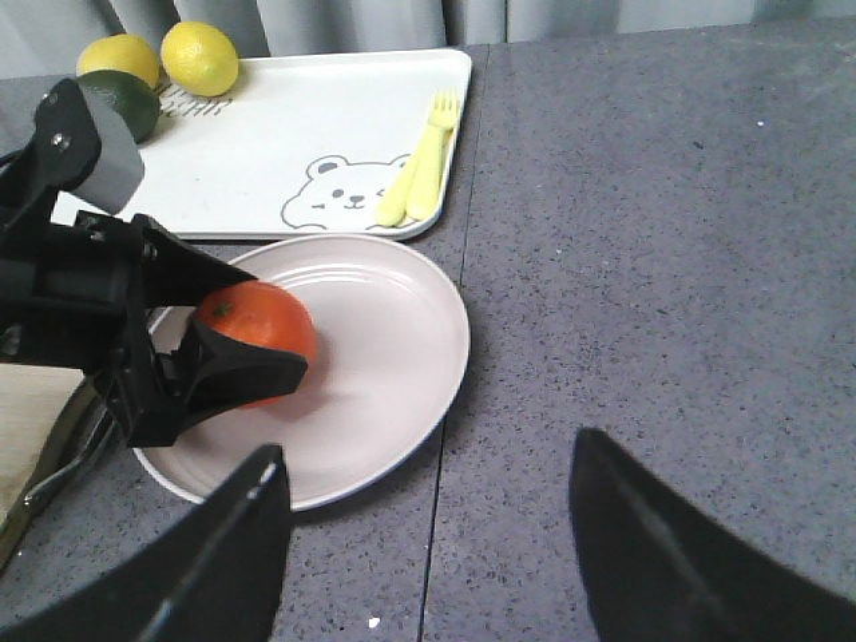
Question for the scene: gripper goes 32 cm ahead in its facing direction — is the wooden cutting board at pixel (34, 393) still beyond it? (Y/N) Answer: N.
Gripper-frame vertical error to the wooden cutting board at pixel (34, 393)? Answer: 118 mm down.
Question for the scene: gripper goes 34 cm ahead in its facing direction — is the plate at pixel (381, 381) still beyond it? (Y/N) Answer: N.
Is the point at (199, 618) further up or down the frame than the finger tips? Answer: Down.
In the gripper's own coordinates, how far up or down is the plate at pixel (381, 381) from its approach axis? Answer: 105 mm down.
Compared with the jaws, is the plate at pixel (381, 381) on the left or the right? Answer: Left.
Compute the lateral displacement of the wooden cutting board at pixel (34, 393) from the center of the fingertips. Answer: 238 mm to the left.
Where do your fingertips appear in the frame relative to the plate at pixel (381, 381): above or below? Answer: Below.
